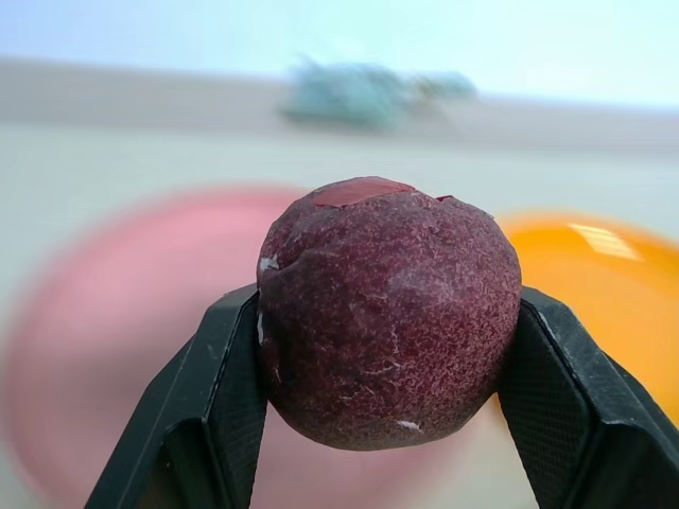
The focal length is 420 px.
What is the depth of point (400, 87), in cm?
50.3
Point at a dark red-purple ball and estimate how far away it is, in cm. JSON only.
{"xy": [389, 283], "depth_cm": 6.9}
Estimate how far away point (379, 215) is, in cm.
7.5
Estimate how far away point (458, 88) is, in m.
0.545
